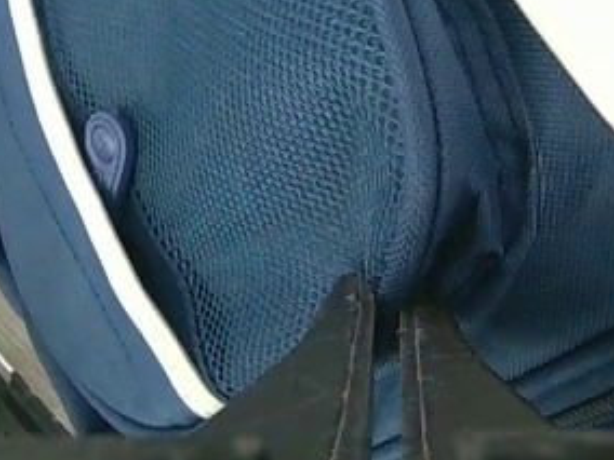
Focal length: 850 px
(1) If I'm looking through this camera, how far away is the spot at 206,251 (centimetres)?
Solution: About 18.8 centimetres
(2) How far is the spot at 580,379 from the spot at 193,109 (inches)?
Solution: About 3.8 inches
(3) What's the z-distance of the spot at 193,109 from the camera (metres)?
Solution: About 0.185 metres
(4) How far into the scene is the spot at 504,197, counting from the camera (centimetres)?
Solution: About 14.2 centimetres
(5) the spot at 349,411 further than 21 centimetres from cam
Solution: No
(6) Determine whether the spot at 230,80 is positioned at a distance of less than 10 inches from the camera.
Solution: Yes
